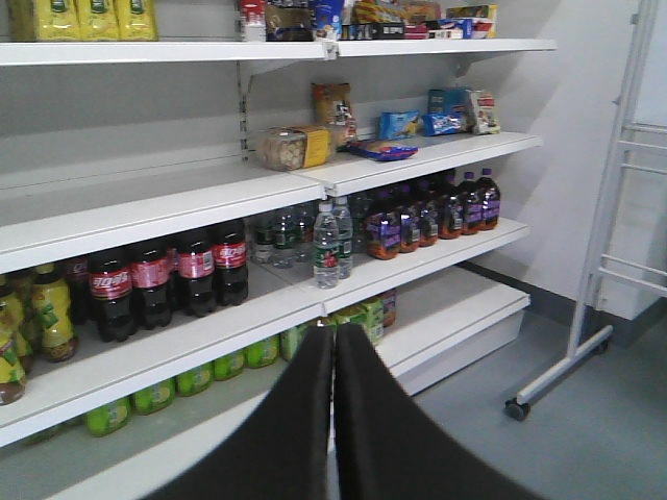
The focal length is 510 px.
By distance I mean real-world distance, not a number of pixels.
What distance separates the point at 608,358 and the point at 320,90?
4.325 feet

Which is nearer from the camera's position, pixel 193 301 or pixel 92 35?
pixel 92 35

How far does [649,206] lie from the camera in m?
1.639

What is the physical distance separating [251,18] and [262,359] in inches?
33.80

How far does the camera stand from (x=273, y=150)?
124.4cm

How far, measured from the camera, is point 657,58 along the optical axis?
48.94 inches

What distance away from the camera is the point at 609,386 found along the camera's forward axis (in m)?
1.622

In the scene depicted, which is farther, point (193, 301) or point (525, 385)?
point (525, 385)

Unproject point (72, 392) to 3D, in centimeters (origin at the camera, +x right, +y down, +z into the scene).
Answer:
(-46.6, 28.8, 93.9)

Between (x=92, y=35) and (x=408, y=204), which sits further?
(x=408, y=204)

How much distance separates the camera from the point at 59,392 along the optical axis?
3.079 ft

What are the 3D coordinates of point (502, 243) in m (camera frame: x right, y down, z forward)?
(0.552, 0.033, 1.668)

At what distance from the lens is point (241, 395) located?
1314mm

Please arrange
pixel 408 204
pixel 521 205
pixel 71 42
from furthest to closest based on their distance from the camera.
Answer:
pixel 521 205 → pixel 408 204 → pixel 71 42

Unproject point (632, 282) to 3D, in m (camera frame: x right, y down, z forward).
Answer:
(0.815, 0.135, 1.409)

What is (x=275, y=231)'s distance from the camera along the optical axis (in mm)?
1415

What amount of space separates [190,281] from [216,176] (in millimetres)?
252

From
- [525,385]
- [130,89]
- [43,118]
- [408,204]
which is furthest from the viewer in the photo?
[525,385]

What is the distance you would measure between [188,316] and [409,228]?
669 millimetres

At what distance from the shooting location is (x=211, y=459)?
6.7 cm

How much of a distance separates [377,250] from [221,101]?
586 millimetres

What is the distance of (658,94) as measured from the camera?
4.137 feet

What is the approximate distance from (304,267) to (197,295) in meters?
0.361
